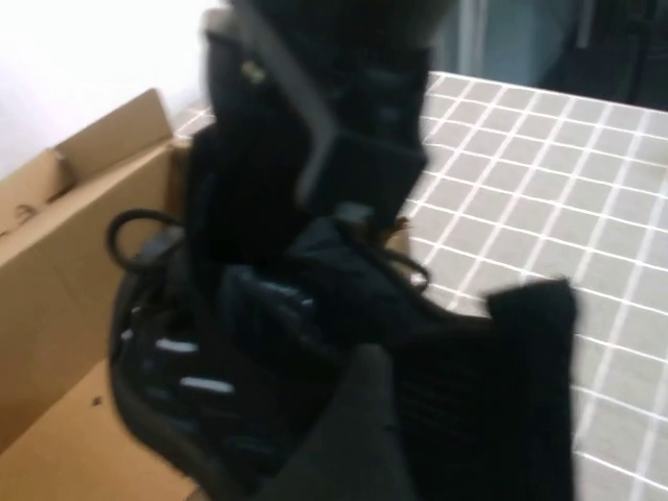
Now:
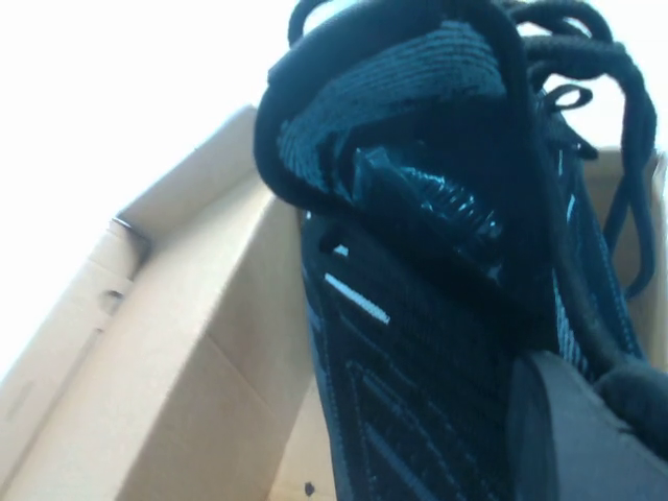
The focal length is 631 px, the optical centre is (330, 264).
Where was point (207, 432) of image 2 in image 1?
[14, 321]
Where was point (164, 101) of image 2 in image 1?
[140, 72]
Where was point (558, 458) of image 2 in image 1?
on the gripper
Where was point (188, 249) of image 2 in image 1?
[87, 190]
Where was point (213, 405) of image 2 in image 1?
[28, 304]
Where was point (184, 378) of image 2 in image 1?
[8, 272]
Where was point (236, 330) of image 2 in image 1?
[75, 256]
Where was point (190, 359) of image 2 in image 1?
[20, 261]
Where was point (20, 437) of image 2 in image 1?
out of view
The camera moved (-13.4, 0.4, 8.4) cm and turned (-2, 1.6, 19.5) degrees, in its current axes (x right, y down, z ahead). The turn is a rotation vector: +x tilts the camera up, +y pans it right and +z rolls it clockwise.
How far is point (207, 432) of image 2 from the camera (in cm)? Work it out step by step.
Match in image 1: (14, 321)
Lens distortion: small
Without the rotation = (14, 321) rotated by (2, -1.6, -19.5) degrees = (28, 406)
Shift in x = 28 − 207 = -179 px
Pixels from centre = 28 − 330 = -302 px
Depth = (focal length × move right − pixels from centre × move ahead) / shift = (631 × (-13.4) − (-302) × 8.4) / (-179) = (-8455.4 − (-2536.8)) / (-179) = -5918.6 / (-179) = 33.1 cm
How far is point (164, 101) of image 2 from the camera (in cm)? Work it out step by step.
Match in image 1: (140, 72)
Lens distortion: small
Without the rotation = (140, 72) rotated by (2, -1.6, -19.5) degrees = (61, 125)
Shift in x = 61 − 164 = -103 px
Pixels from centre = 61 − 330 = -269 px
Depth = (focal length × move right − pixels from centre × move ahead) / shift = (631 × (-13.4) − (-269) × 8.4) / (-103) = (-8455.4 − (-2259.6)) / (-103) = -6195.8 / (-103) = 60.2 cm
